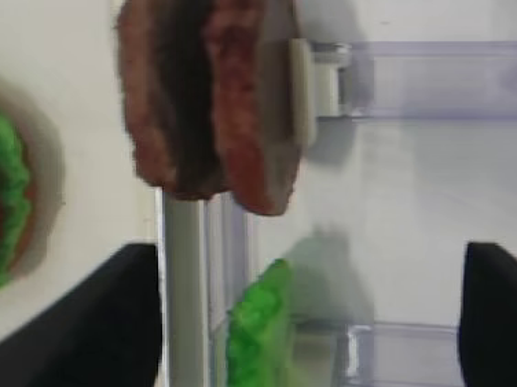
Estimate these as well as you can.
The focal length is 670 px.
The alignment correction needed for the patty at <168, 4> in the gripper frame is 4.4cm to the left and 3.2cm up.
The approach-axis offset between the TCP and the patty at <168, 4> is 11.1cm.
